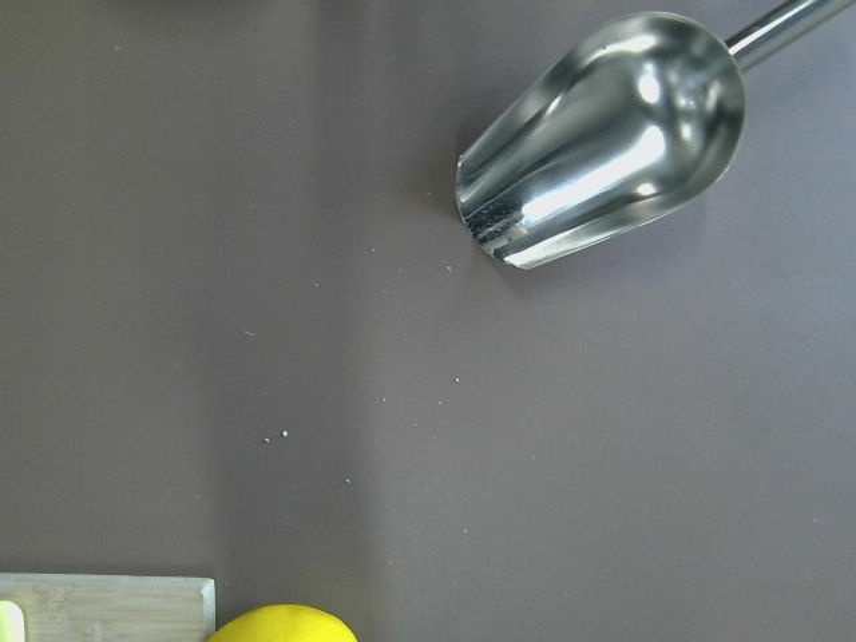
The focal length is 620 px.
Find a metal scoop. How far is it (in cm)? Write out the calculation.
Location: (601, 133)
Edge pixels: (590, 38), (716, 180)
Size in the image = sqrt((716 - 590)^2 + (180 - 38)^2) = 190 px
Actual size ≈ 9.5 cm
Distance = focal length * actual size / size in the image = 620 * 9.5 / 190 = 31.0 cm
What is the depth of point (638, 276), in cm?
34.6
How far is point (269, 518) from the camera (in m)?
0.356
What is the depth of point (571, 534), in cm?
35.3
